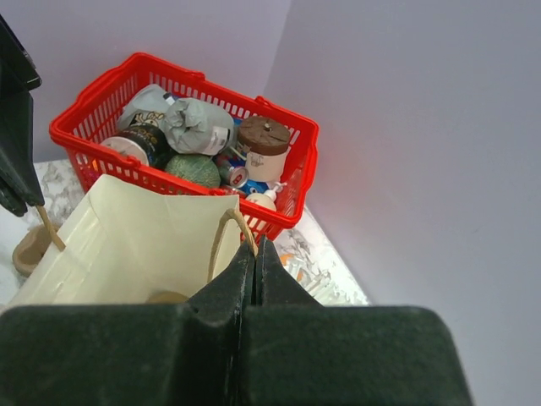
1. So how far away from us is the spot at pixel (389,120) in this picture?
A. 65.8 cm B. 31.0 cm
A. 65.8 cm
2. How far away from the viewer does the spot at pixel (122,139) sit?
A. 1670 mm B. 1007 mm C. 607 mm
C. 607 mm
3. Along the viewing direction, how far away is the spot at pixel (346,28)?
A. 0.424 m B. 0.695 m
B. 0.695 m
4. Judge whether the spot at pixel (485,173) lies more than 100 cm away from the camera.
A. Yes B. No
B. No
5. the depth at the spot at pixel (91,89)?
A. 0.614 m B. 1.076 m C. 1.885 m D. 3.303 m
A. 0.614 m
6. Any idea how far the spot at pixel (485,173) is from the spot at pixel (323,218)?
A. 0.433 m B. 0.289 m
A. 0.433 m
